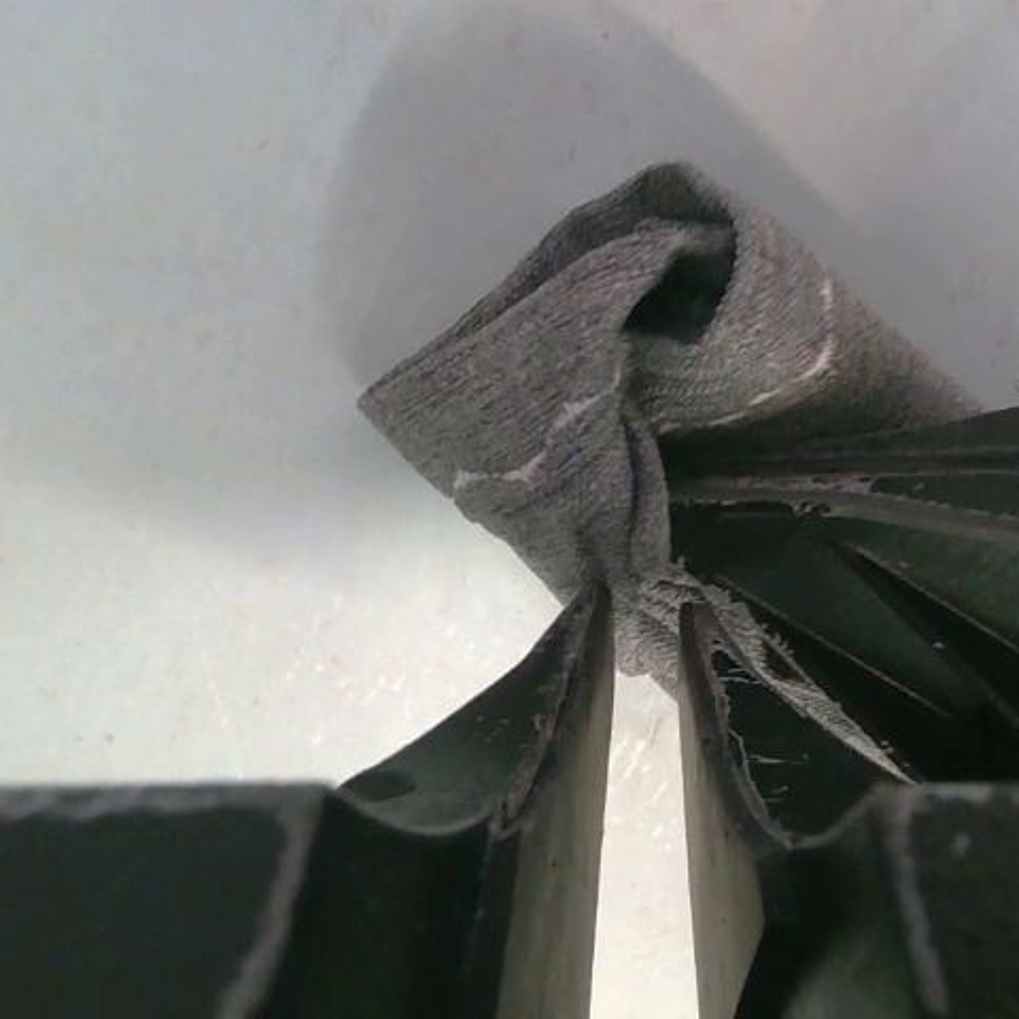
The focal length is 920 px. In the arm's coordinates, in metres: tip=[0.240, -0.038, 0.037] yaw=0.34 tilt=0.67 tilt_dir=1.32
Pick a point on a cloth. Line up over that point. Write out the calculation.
Cloth: at (671, 323)
Where the gripper would land: (575, 557)
Error right in the picture ≈ 0.003 m
Error up in the picture ≈ 0.049 m
Picture right, in the arm's axes = (cos(yaw), sin(yaw)) = (cos(0.34), sin(0.34)) = (0.943, 0.333)
Picture up, in the arm's axes = (-sin(yaw), cos(yaw)) = (-0.333, 0.943)
Move = error right × picture right + error up × picture up = 0.003 × (0.943, 0.333) + 0.049 × (-0.333, 0.943) = (-0.013, 0.047) m
New position = tip + move = (0.240, -0.038) + (-0.013, 0.047) = (0.227, 0.009) m
Distance to move = √((-0.013)² + 0.047²) = 0.049 m
Lined up to begin with (within 0.02 m)? 0.049 ≥ 0.02, so no
